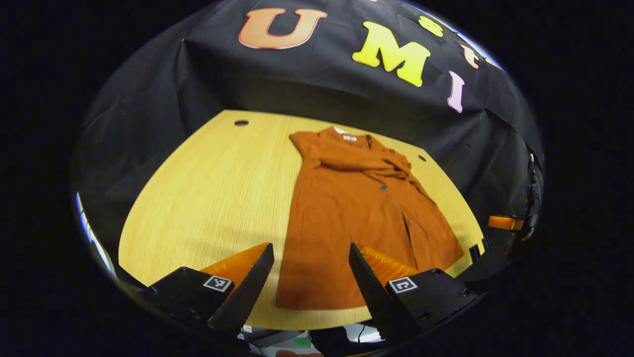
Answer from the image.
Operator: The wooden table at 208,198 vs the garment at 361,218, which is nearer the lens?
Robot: The wooden table.
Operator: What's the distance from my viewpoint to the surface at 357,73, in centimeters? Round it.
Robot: 46 centimeters.
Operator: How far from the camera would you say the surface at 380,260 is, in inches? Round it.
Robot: 4 inches.
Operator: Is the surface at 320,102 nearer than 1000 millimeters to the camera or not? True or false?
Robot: True.
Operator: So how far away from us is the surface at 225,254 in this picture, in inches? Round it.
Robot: 7 inches.
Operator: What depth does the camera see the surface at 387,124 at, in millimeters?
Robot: 657 millimeters.
